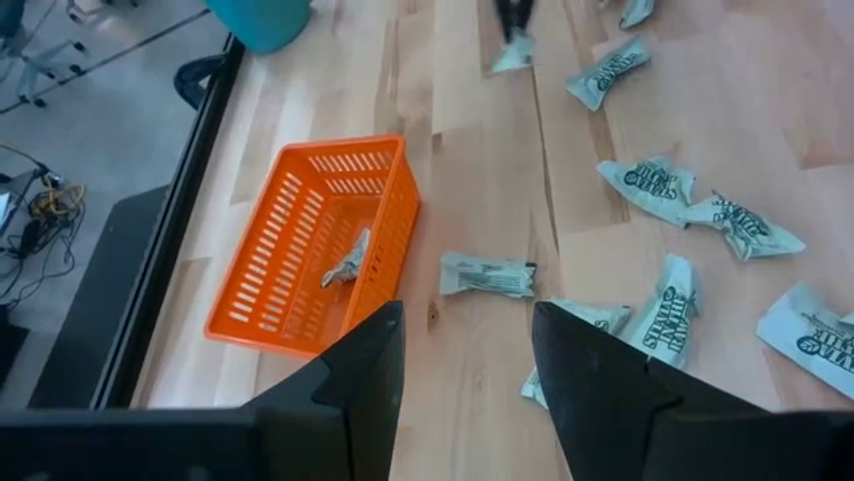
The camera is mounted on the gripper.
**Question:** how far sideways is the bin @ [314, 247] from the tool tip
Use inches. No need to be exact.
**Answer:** 4 in to the left.

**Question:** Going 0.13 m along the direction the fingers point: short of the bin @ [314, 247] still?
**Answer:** Yep.

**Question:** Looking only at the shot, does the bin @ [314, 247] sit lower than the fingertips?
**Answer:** Nope.

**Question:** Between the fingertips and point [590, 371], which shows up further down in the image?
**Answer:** Point [590, 371].

